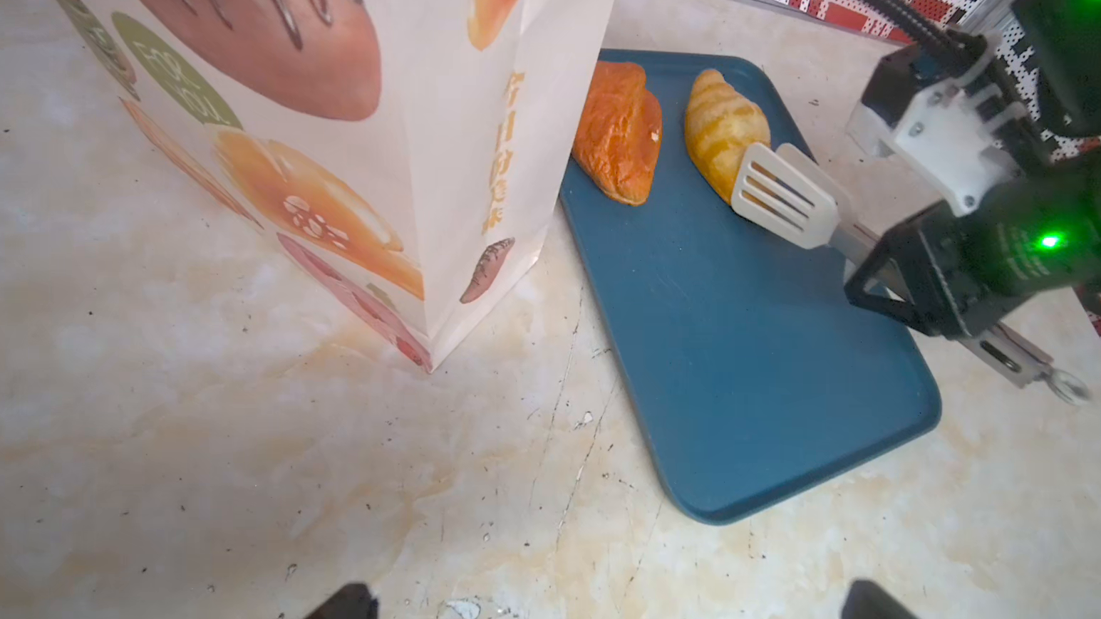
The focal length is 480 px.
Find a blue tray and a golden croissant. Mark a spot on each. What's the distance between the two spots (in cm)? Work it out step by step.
Blue tray: pixel (780, 386), depth ≈ 36.0 cm
Golden croissant: pixel (723, 122), depth ≈ 39.4 cm
Difference in the image plane ≈ 20.1 cm
Depth difference = 39.4 - 36.0 = 3.4 cm
Distance = √(difference in the image plane² + depth difference²) = √(20.1² + 3.4²) = 20.4 cm
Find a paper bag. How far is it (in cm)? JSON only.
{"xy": [348, 65], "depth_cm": 11.2}
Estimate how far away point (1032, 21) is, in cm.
18.4
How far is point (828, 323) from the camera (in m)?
0.40
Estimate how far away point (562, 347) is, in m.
0.32
